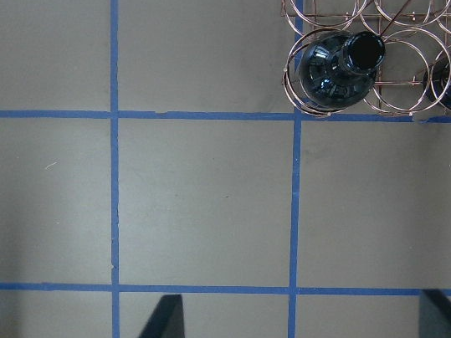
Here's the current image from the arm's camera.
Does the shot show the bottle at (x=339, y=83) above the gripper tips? yes
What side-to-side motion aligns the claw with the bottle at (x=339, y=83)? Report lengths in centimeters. right by 4.8 cm
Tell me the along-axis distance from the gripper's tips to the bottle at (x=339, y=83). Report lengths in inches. 7.3 in
